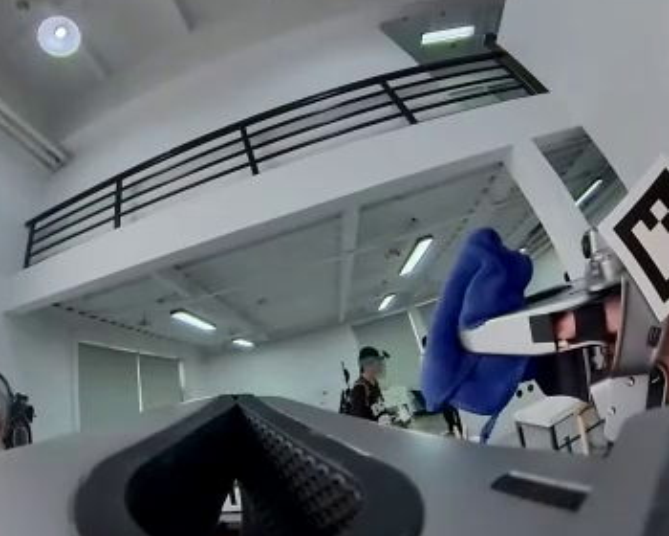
Point x=46, y=125 lies at roughly 2.8 meters from the camera.
Point x=18, y=316 lies at roughly 2.1 meters from the camera.
Point x=392, y=62 lies at roughly 3.3 meters from the camera.
Point x=446, y=16 lies at roughly 4.8 meters from the camera.
Point x=48, y=221 lies at roughly 2.6 meters from the camera.
